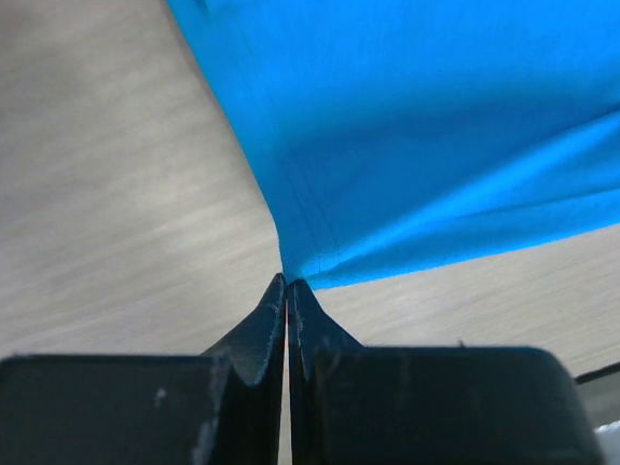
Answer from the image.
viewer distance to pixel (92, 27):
149 mm
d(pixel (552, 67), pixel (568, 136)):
35 mm
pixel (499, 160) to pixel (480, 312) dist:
140 mm
